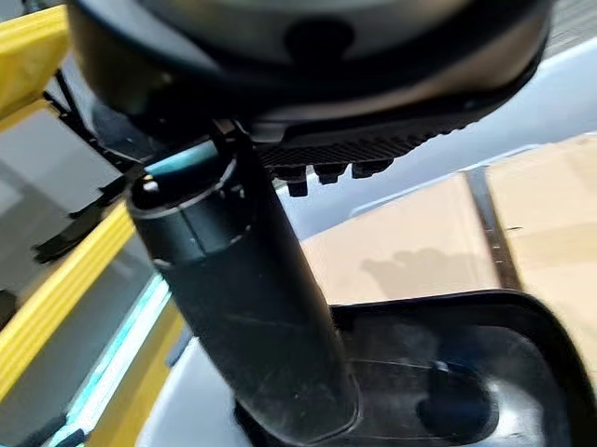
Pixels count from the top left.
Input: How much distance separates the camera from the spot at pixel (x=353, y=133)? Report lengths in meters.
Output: 0.068
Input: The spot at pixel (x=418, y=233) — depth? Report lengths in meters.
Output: 0.340
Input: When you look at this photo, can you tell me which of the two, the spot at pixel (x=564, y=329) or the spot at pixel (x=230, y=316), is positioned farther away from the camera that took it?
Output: spot at pixel (x=564, y=329)
